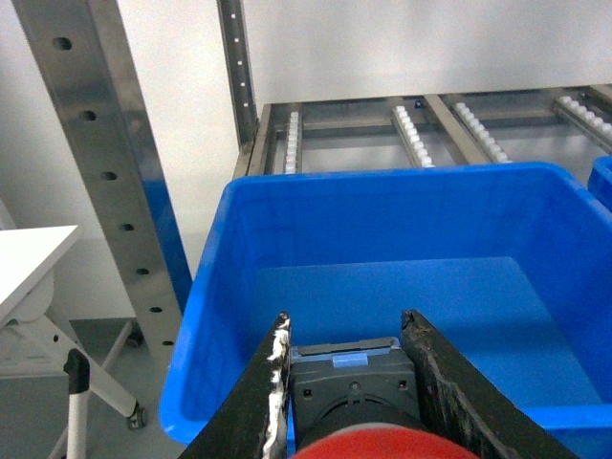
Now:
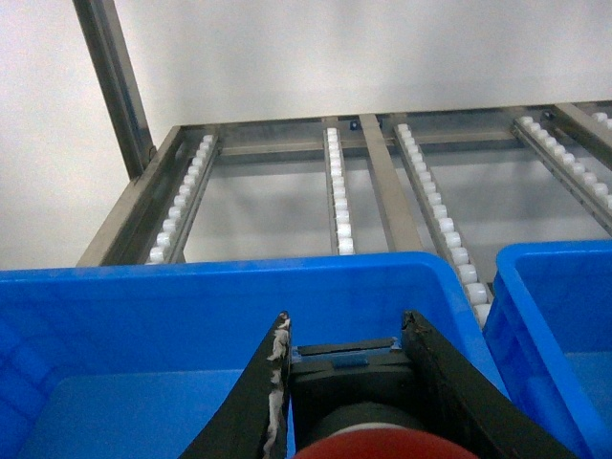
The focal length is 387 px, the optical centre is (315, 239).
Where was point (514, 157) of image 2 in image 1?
[552, 133]
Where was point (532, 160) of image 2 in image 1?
[567, 135]
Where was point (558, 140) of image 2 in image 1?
[596, 114]
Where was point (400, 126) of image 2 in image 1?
[458, 104]
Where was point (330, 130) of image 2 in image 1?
[399, 108]
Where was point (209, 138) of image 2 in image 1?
[296, 114]
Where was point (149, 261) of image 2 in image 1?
hidden
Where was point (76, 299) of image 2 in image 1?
[300, 196]
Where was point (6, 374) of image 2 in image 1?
[244, 252]
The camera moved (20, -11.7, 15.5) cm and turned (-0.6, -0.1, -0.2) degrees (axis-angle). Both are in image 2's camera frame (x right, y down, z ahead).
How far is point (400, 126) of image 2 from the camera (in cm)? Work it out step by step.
Match in image 1: (458, 104)
Lens distortion: small
Corrected for the turn = (458, 104) rotated by (0.6, 0.1, 0.2) degrees = (460, 100)
Shift in x = 460 - 400 = 60 px
Pixels from centre = 460 - 315 = 145 px
Depth = (focal length * move right - pixels from centre * move ahead) / shift = (387 * 20 - 145 * 15.5) / 60 = (7740 - 2247.5) / 60 = 5492.5 / 60 = 91.5 cm
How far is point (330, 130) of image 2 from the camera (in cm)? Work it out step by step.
Match in image 1: (399, 108)
Lens distortion: small
Corrected for the turn = (399, 108) rotated by (0.6, 0.1, 0.2) degrees = (400, 104)
Shift in x = 400 - 330 = 70 px
Pixels from centre = 400 - 315 = 85 px
Depth = (focal length * move right - pixels from centre * move ahead) / shift = (387 * 20 - 85 * 15.5) / 70 = (7740 - 1317.5) / 70 = 6422.5 / 70 = 91.8 cm
